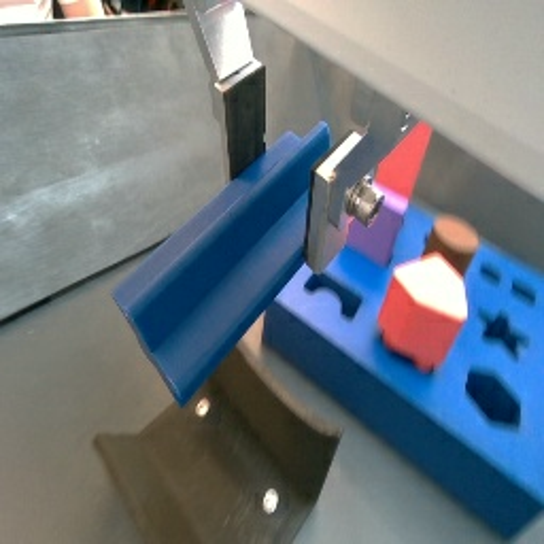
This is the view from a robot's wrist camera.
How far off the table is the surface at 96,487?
0.0 centimetres

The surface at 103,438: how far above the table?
3.6 centimetres

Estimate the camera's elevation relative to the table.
25.1 centimetres

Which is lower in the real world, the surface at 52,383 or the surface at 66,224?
the surface at 52,383

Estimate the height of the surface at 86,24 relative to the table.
14.5 centimetres

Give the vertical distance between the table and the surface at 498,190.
5.2 centimetres

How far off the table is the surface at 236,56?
21.4 centimetres

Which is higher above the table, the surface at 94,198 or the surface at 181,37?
the surface at 181,37

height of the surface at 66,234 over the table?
3.2 centimetres

